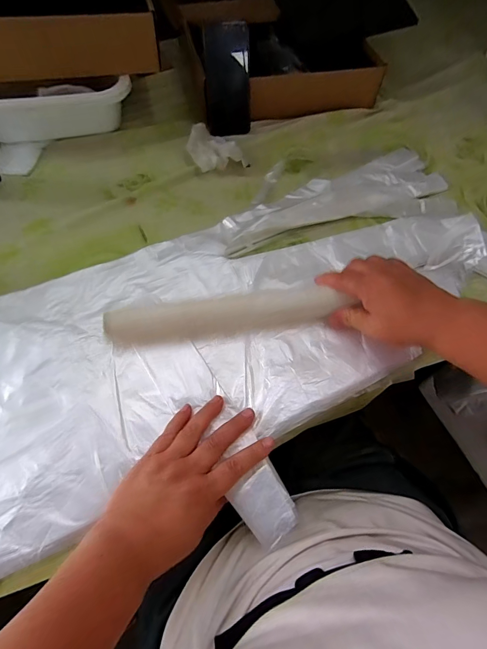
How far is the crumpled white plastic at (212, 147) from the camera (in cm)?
59.9
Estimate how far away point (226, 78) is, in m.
0.591
